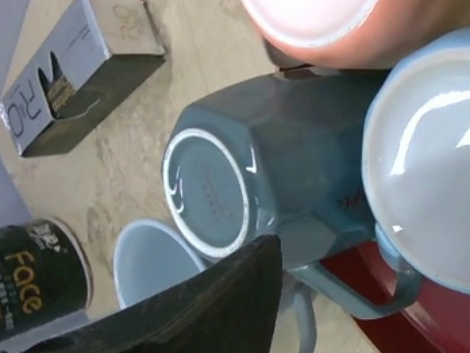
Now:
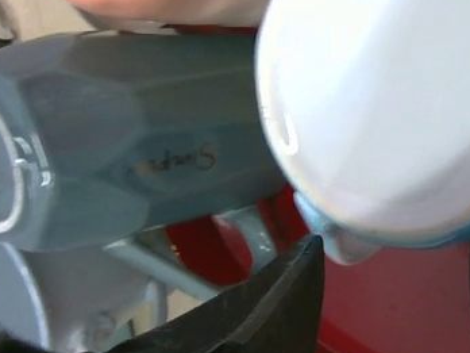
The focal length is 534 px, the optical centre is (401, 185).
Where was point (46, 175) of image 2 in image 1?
[272, 212]
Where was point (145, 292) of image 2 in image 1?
[293, 302]
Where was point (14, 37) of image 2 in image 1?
[165, 52]
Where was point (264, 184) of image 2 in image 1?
hidden
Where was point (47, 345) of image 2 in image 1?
hidden
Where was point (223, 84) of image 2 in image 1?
hidden
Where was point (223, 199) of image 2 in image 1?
hidden
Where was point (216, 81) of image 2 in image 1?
hidden
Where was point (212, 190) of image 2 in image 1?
hidden
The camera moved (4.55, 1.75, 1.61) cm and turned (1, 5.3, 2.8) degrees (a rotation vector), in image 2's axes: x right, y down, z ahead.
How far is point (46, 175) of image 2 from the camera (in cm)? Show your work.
Same point in image 1: (272, 212)
Lens distortion: too large to triangulate
Depth ≈ 15.4 cm
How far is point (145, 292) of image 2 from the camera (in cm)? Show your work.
Same point in image 1: (293, 302)
Lens distortion: small
Without the rotation = (293, 302) rotated by (-1, -5.3, -2.8) degrees = (246, 321)
Parallax in x = 246 - 145 = 101 px
Pixels from centre = 246 - 401 = -155 px
Depth = (focal length · move right - pixels from centre · move ahead) / parallax = (534 · 4.55 - (-155) · 1.61) / 101 = (2429.7 - (-249.55)) / 101 = 2679.25 / 101 = 26.5 cm
